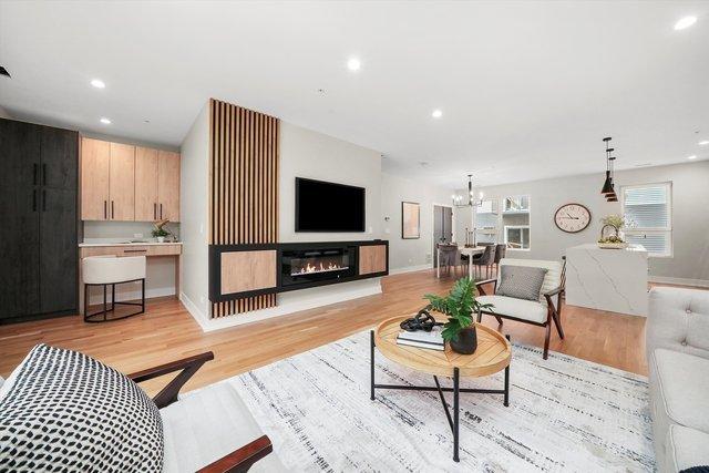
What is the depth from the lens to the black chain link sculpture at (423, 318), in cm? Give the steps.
Edge pixels: (401, 329), (431, 313)
Real size parallel to the image plane ≈ 25.2 cm
Size in pixels = √((431 − 401)² + (329 − 313)²) = 34 px
Focal length ≈ 270 px
Depth = focal length × real size ÷ size in pixels = 270 × 25.2 ÷ 34 = 200.1 cm
